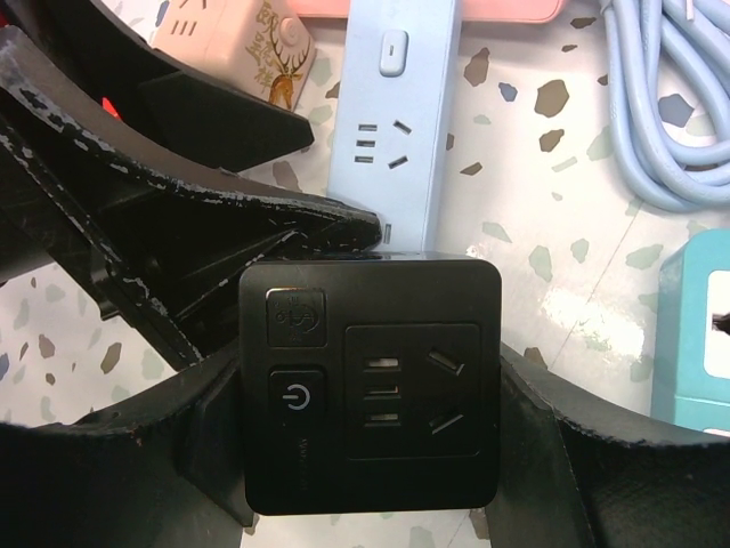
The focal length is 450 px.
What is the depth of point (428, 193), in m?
0.17
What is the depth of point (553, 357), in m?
0.18
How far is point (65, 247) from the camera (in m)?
0.12
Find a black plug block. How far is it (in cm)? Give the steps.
Location: (371, 353)
Opposite edges: (369, 255), (376, 511)
Apparent size = √((376 − 369)² + (511 − 255)²) = 256 px
Real size ≈ 5.8 cm
Depth = focal length × real size / apparent size = 450 × 5.8 / 256 = 10.2 cm
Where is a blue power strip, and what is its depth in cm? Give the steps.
Location: (402, 45)
Opposite edges: (336, 115), (447, 128)
Apparent size = √((447 − 336)² + (128 − 115)²) = 112 px
Real size ≈ 4.4 cm
Depth = focal length × real size / apparent size = 450 × 4.4 / 112 = 17.7 cm
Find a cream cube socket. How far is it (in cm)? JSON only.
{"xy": [252, 45], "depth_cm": 21.4}
